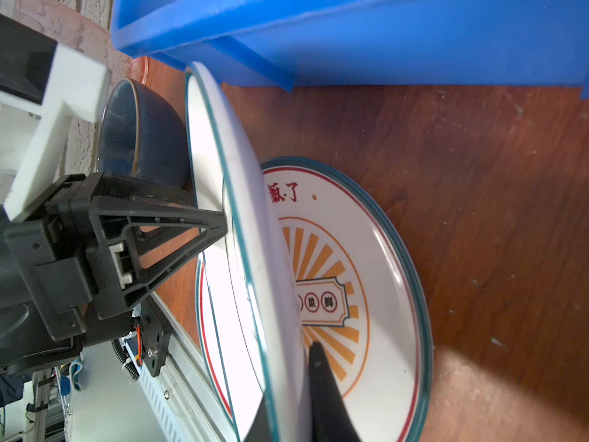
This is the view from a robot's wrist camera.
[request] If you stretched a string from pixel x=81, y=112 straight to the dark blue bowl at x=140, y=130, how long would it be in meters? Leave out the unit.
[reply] 0.089
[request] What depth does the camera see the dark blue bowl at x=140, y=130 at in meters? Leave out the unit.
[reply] 0.226
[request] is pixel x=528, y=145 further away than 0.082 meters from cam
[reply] yep
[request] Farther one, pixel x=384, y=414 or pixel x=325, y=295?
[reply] pixel x=325, y=295
